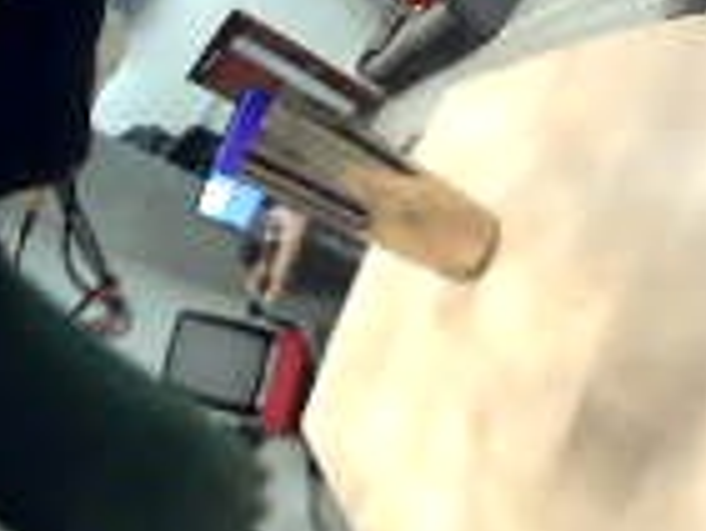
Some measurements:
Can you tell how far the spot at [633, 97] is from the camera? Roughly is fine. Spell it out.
three hundred five millimetres
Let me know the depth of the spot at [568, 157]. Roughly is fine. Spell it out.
three hundred sixty-five millimetres
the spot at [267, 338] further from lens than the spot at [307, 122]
yes
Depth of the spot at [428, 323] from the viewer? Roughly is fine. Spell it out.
four hundred eighty-eight millimetres
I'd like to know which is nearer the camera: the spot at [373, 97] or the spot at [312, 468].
the spot at [312, 468]
